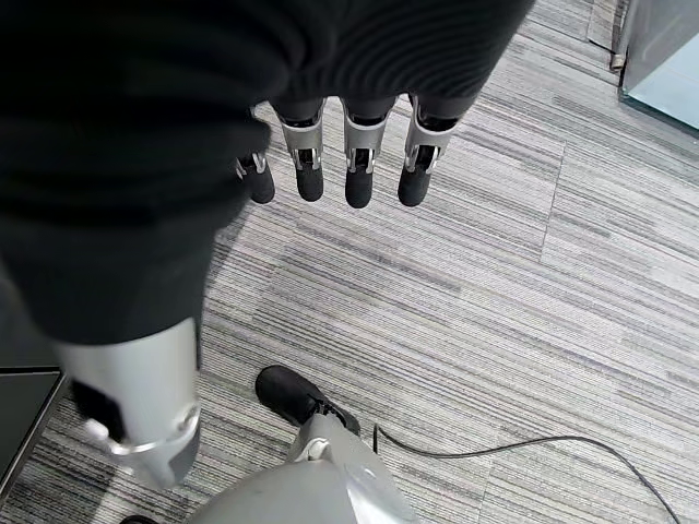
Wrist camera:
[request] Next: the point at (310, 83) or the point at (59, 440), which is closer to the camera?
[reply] The point at (310, 83)
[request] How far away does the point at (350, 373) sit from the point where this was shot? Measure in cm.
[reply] 57.1 cm
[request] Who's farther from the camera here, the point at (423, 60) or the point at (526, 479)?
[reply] The point at (526, 479)
